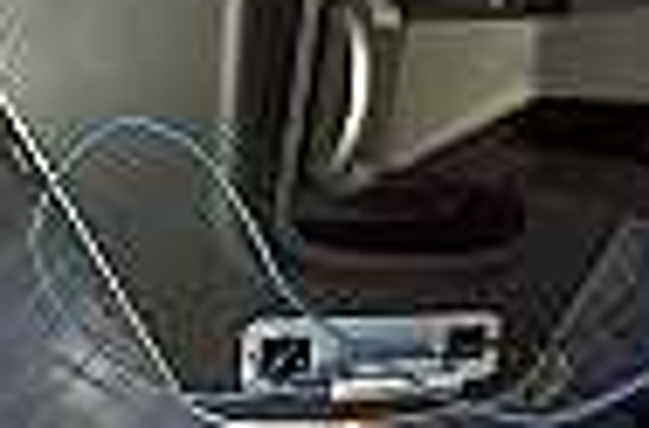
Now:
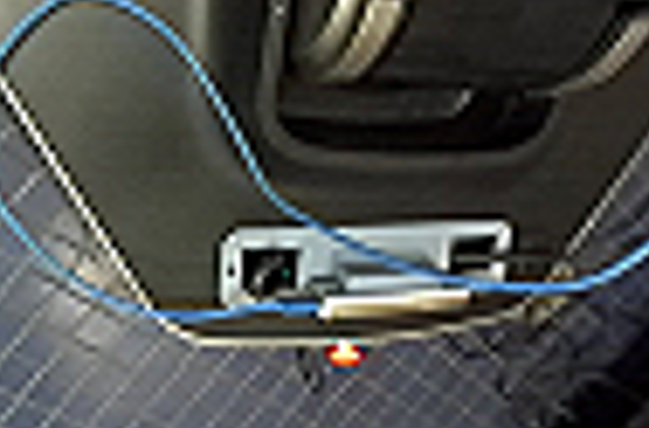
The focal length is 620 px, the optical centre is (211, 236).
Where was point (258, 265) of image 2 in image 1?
[274, 354]
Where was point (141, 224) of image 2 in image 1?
[174, 315]
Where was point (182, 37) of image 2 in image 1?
[212, 156]
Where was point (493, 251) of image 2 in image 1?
[485, 340]
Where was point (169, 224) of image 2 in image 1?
[197, 315]
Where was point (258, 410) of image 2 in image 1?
out of view
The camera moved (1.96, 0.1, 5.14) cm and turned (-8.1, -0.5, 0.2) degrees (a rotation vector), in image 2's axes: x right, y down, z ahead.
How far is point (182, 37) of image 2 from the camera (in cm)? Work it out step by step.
In image 1: (212, 156)
Lens distortion: small
Without the rotation = (212, 156) rotated by (8.1, 0.5, -0.2) degrees = (217, 65)
Parallax in x = 217 - 182 = 35 px
Pixels from centre = 217 - 211 = 6 px
Depth = (focal length · move right - pixels from centre · move ahead) / parallax = (620 · 1.96 - 6 · 5.14) / 35 = (1215.2 - 30.84) / 35 = 1184.36 / 35 = 33.8 cm
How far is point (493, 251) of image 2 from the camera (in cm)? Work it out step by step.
In image 1: (485, 340)
Lens distortion: small
Without the rotation = (485, 340) rotated by (8.1, 0.5, -0.2) degrees = (488, 251)
Parallax in x = 488 - 493 = -5 px, too small to triangulate
Depth by eye ≈ 45.0 cm
